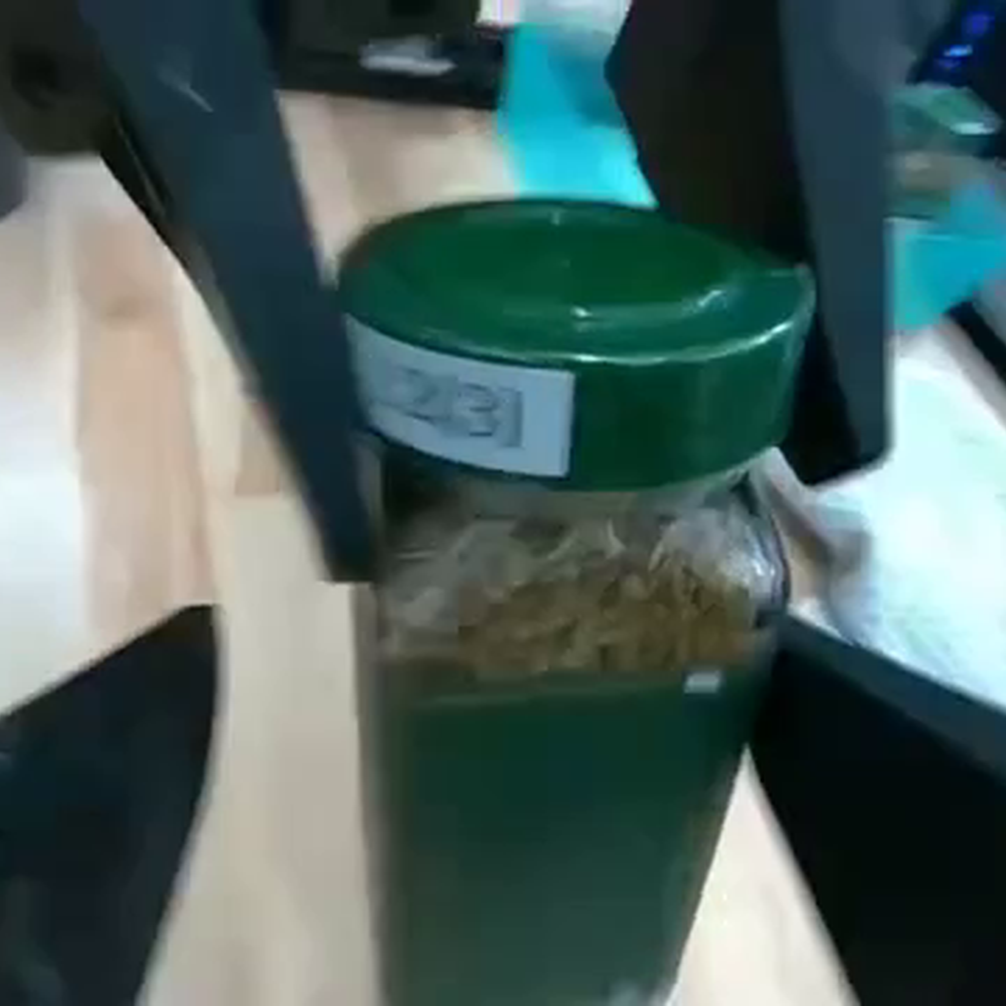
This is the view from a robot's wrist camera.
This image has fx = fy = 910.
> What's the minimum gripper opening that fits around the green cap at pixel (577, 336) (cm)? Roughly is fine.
4 cm
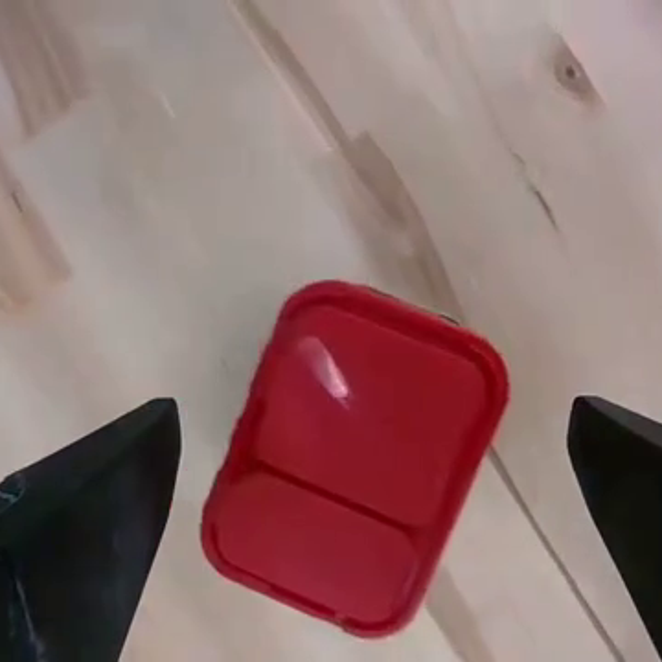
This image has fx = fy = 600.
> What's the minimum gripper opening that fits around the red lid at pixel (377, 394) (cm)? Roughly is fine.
5 cm
